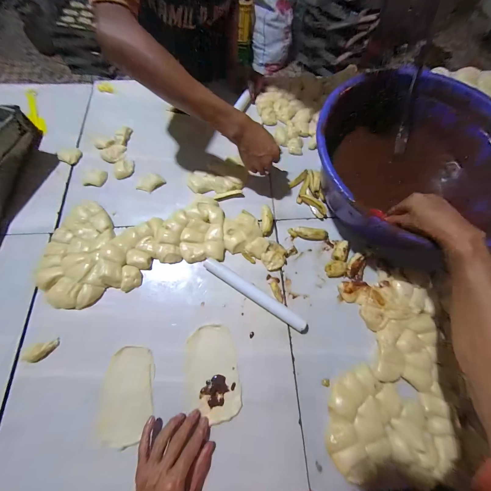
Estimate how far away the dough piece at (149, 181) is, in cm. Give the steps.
Edges: (137, 189), (160, 175)
Physical size ≈ 6.6 cm
Size in pixels = √((160 − 137)² + (189 − 175)²) = 27 px
Focal length ≈ 220 px
Distance from the camera = focal length × physical size ÷ size in pixels = 220 × 6.6 ÷ 27 = 53.8 cm
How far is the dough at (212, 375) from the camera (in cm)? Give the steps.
Edges: (205, 325), (218, 424)
Physical size ≈ 18.3 cm
Size in pixels = √((218 − 205)² + (424 − 325)²) = 100 px
Distance from the camera = focal length × physical size ÷ size in pixels = 220 × 18.3 ÷ 100 = 40.3 cm
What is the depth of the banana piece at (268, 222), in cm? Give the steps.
Edges: (268, 206), (265, 236)
Physical size ≈ 7.1 cm
Size in pixels = √((268 − 265)² + (236 − 206)²) = 30 px
Distance from the camera = focal length × physical size ÷ size in pixels = 220 × 7.1 ÷ 30 = 52.1 cm
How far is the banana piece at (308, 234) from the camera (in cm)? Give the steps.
Edges: (288, 231), (328, 235)
Physical size ≈ 9.1 cm
Size in pixels = √((328 − 288)² + (235 − 231)²) = 40 px
Distance from the camera = focal length × physical size ÷ size in pixels = 220 × 9.1 ÷ 40 = 50.0 cm
